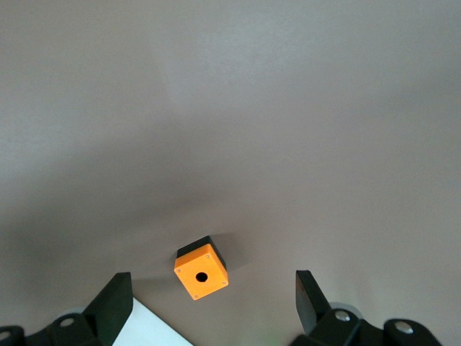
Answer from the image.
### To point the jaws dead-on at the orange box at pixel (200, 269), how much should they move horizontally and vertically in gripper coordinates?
It's 43mm to the left and 149mm down in the gripper's frame.

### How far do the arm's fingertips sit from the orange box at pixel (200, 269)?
354mm, roughly.

